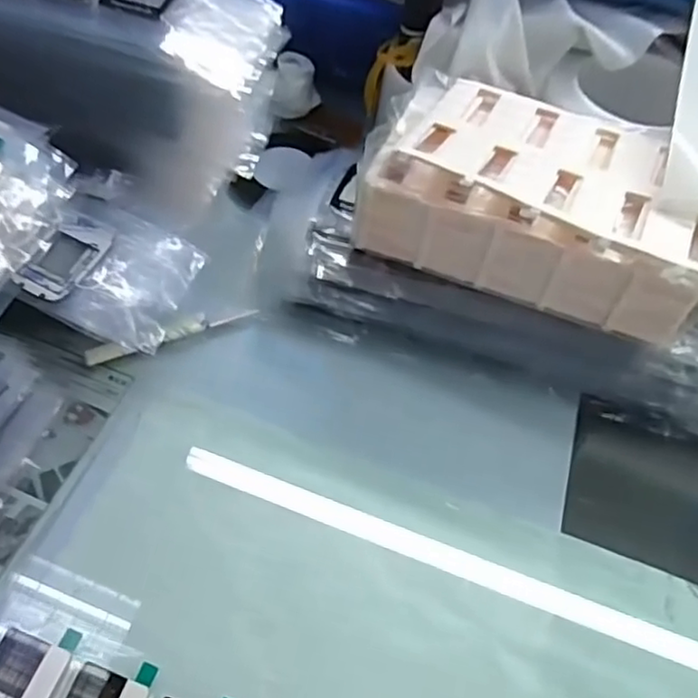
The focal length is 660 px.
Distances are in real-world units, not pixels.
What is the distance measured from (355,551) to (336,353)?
0.414ft

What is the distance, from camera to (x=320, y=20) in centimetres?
57.8

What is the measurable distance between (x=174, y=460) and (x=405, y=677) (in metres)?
0.169

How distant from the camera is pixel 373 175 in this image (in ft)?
1.227

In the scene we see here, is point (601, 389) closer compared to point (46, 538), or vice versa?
point (46, 538)

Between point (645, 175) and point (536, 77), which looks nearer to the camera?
point (645, 175)

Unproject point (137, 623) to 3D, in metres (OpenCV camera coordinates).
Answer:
(-0.102, 0.133, 0.299)

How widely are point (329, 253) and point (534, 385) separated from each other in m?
0.147

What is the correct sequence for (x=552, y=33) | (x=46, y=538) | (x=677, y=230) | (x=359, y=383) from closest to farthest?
(x=46, y=538), (x=677, y=230), (x=359, y=383), (x=552, y=33)

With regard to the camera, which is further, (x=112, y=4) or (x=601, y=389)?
(x=601, y=389)

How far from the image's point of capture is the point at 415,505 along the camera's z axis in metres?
0.374

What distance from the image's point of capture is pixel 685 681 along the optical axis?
32.4 cm

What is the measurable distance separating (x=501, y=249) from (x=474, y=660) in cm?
21.0

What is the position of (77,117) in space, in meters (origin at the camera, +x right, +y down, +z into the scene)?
(-0.168, -0.141, 0.407)

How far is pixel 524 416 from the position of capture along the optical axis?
0.403 metres

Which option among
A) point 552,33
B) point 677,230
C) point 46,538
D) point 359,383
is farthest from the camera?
point 552,33

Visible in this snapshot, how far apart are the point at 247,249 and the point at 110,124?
11.3cm

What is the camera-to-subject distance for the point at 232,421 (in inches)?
15.38

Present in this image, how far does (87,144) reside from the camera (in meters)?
0.420

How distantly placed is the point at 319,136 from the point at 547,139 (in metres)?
0.200

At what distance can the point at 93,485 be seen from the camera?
34.6 centimetres

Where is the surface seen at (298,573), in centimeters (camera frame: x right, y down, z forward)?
(-2.6, 11.7, 33.4)

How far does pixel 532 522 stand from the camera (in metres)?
0.368
